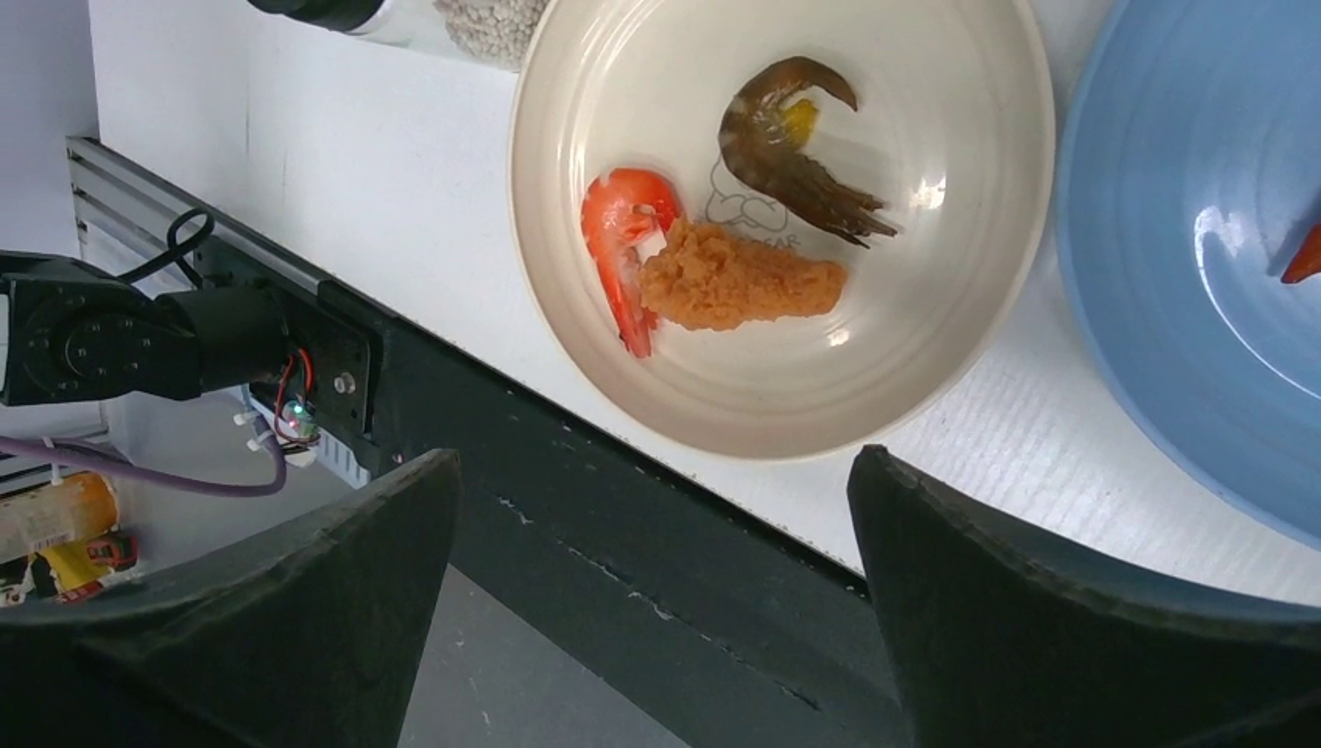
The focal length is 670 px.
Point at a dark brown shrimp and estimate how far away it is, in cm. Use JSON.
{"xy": [764, 133], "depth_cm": 23.4}
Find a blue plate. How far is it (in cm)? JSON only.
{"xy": [1190, 167], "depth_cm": 17.9}
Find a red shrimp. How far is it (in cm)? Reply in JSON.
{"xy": [630, 203], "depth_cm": 26.8}
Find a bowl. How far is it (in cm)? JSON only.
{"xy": [785, 388], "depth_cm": 25.7}
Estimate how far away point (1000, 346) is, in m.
0.220
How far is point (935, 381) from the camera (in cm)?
20.9
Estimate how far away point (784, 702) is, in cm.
30.1
